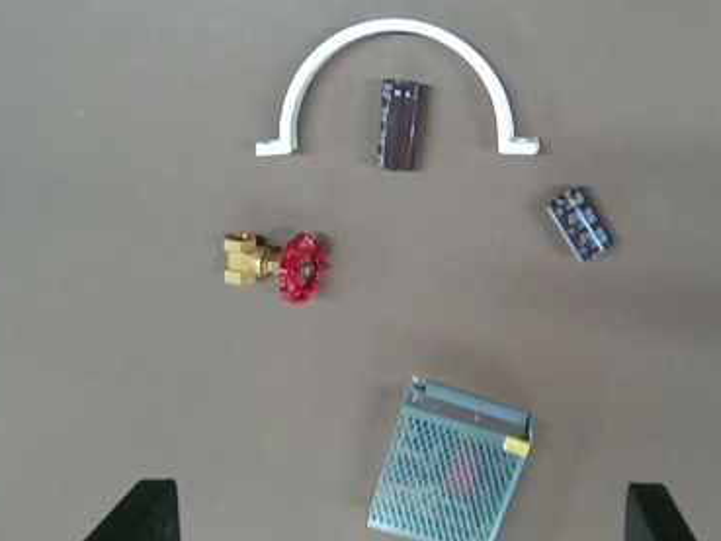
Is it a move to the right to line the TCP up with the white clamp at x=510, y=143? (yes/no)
Yes.
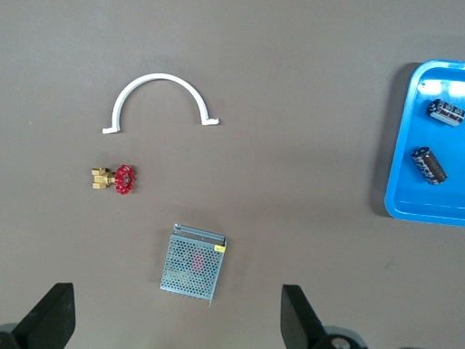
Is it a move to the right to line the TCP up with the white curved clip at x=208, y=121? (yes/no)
Yes.
